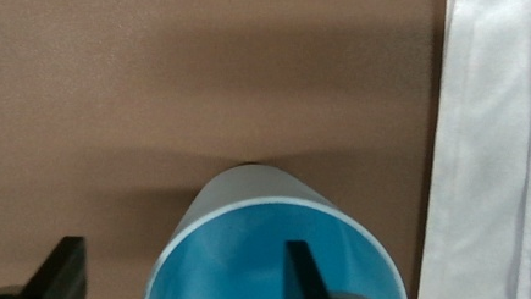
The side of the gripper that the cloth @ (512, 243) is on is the right.
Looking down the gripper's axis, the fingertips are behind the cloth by 4.8 centimeters.
